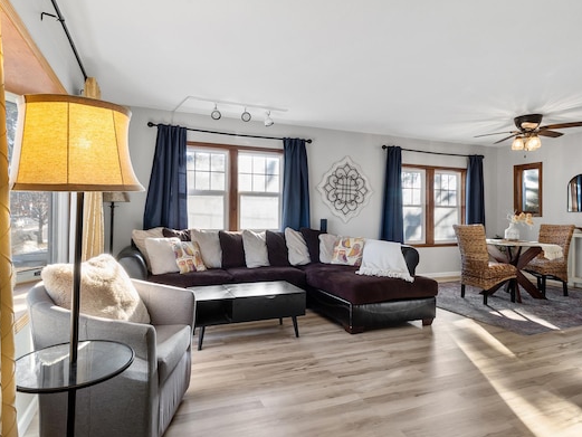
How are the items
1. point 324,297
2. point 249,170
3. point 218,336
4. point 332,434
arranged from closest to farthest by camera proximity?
point 332,434 → point 218,336 → point 324,297 → point 249,170

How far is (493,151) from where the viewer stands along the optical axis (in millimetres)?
7023

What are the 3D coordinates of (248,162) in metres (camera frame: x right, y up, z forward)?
(-0.61, 0.80, 5.20)

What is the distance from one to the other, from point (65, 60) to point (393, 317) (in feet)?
11.4

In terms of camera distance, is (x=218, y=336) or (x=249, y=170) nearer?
(x=218, y=336)

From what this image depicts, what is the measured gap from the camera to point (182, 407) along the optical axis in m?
2.02

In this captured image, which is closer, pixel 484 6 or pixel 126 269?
pixel 484 6

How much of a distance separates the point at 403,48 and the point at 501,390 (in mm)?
2516

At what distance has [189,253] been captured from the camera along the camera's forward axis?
12.8 feet

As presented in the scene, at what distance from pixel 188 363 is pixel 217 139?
3.44 m

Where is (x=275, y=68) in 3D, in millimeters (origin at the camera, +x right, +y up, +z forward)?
(-147, 1351, 3313)

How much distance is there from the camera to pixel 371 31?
2653mm

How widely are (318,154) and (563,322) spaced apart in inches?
140

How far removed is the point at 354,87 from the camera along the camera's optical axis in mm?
3839

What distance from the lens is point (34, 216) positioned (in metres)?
2.63

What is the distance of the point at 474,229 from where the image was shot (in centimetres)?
458

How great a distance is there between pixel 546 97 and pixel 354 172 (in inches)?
100

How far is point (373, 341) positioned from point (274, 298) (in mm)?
955

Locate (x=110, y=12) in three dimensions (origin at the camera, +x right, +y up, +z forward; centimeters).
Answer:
(-120, 135, 237)

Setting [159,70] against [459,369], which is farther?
[159,70]

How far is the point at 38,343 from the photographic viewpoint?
1540 mm

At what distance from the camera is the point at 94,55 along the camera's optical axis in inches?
117

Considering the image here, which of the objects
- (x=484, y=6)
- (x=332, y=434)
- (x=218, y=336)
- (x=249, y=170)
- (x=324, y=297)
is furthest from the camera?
(x=249, y=170)
